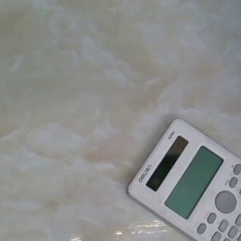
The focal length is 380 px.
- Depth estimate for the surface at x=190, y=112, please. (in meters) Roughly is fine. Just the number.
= 0.34
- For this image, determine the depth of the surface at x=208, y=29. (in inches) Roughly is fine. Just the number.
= 14
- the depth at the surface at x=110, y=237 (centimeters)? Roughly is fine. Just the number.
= 31
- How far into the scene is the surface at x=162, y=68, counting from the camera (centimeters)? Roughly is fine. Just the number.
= 35
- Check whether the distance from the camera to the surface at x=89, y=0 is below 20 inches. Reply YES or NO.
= YES
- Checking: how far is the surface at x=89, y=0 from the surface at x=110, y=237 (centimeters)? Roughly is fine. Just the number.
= 21
